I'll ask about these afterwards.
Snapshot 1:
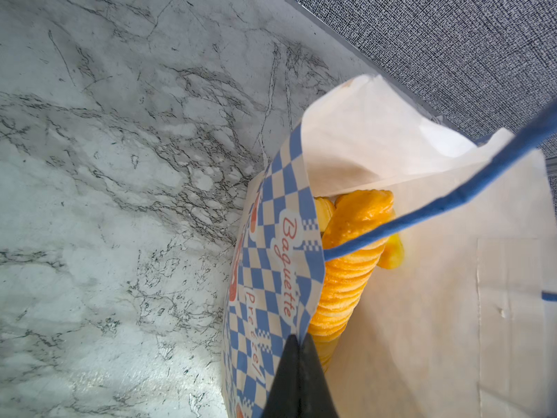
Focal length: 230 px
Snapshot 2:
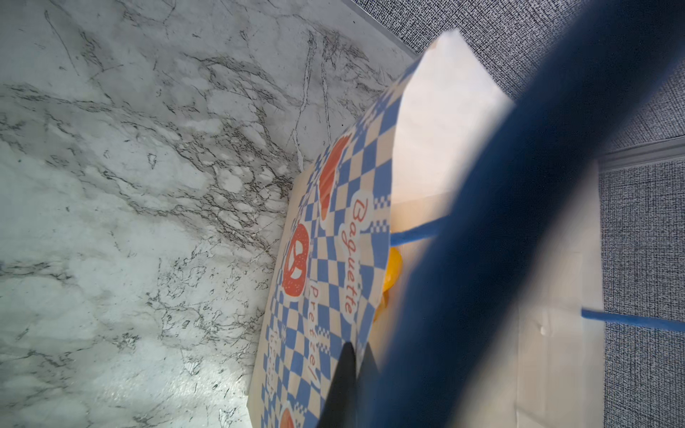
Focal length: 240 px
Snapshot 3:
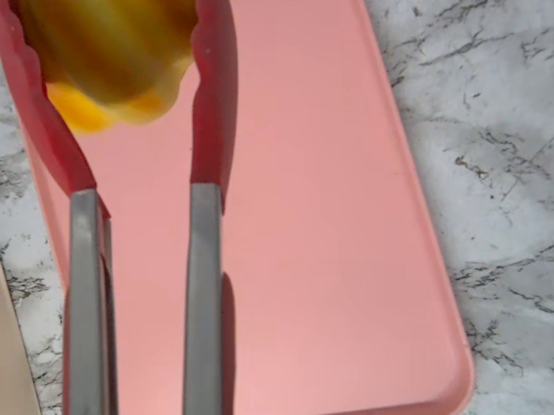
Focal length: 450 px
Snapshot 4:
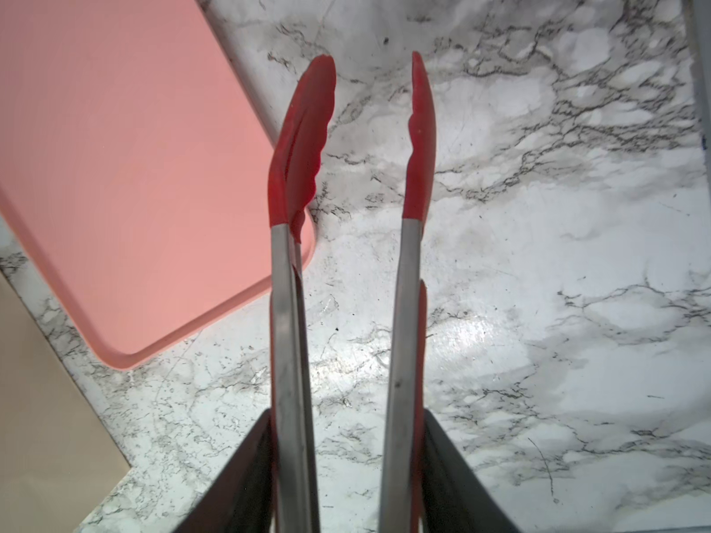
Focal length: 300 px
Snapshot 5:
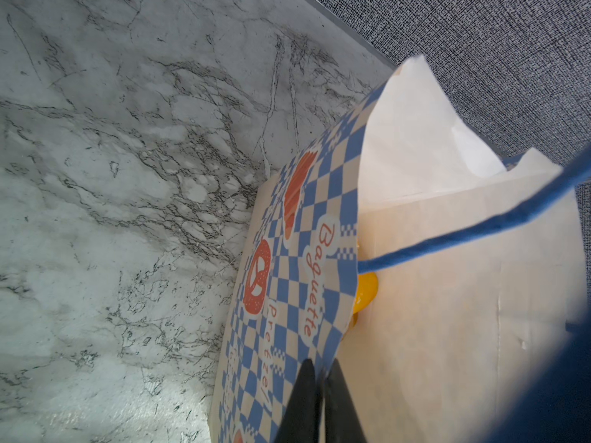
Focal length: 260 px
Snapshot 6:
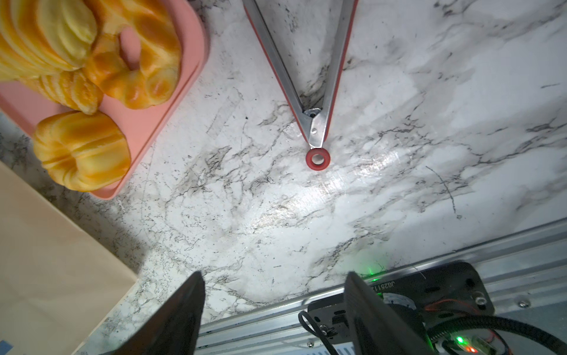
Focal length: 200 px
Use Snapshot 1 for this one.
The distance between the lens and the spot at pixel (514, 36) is 37.3cm.
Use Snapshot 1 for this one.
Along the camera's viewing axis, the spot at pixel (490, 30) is 37.8cm out.
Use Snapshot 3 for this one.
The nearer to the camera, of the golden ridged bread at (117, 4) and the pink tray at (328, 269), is the golden ridged bread.
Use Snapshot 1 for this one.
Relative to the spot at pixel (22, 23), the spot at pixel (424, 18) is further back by 12.1cm.
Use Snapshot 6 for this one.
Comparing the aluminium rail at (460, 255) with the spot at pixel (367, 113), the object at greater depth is the aluminium rail at (460, 255).
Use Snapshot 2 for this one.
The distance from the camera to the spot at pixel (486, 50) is 44.5cm.
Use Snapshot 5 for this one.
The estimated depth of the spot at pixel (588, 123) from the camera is 50.2cm.
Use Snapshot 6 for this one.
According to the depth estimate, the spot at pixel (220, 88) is 19.9cm from the camera.
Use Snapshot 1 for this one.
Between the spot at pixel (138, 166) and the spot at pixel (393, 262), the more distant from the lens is the spot at pixel (138, 166).
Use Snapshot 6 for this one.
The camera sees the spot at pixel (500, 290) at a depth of 21.1cm.
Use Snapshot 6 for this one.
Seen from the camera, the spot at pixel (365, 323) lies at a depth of 7.9cm.
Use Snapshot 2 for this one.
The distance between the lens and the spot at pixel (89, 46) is 24.3cm.
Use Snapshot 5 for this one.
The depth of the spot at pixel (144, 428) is 28.2cm.
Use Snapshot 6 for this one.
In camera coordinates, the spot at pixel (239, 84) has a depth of 19.4cm.
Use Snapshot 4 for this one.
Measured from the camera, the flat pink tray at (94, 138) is 24.6cm away.
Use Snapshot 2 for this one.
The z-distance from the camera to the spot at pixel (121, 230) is 24.9cm.
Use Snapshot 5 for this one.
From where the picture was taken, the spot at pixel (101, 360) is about 27.3cm away.
